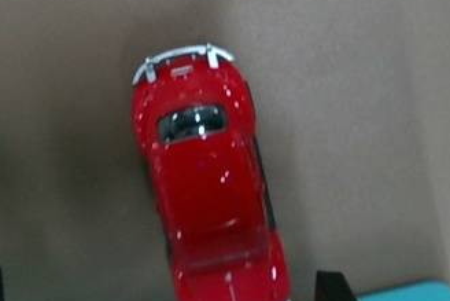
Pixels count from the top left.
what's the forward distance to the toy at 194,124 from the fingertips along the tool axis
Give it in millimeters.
Approx. 22 millimeters
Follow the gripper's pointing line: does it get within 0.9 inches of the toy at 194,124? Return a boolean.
False
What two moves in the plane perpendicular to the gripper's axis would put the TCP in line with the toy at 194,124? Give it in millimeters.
9 millimeters right, then 46 millimeters up
